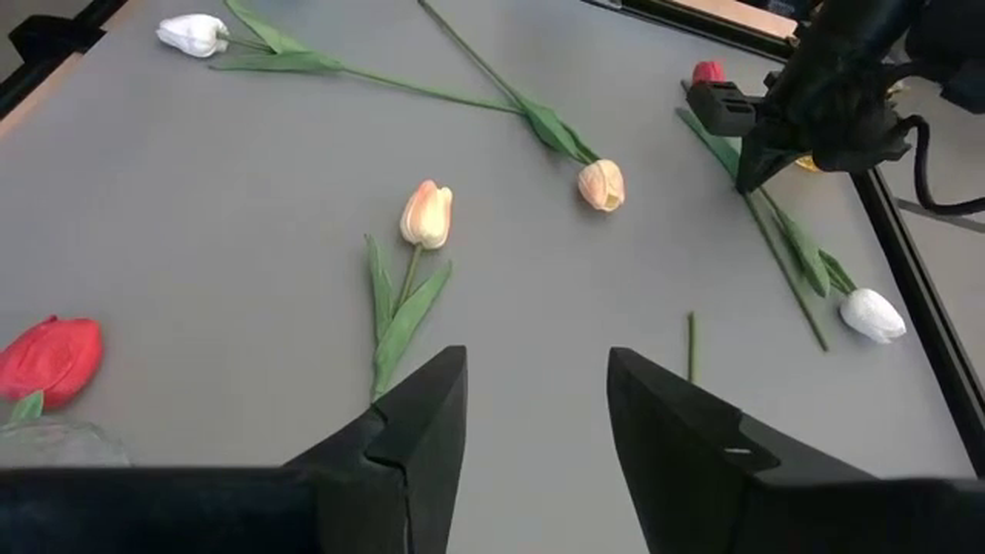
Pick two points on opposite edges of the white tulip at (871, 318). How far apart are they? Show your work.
Actual span ≈ 3.5 cm
Edges: (858, 332), (888, 301)
Apparent span = sqrt((888 - 858)^2 + (332 - 301)^2) = 43 px
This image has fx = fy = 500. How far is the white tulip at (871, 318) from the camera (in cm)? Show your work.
Distance = focal length * actual span / apparent span = 500 * 3.5 / 43 = 40.7 cm
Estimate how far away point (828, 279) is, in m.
0.42
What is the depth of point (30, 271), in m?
0.28
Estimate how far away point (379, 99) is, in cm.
41.9
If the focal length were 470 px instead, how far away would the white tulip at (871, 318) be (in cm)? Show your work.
Distance = focal length * actual span / apparent span = 470 * 3.5 / 43 = 38.3 cm
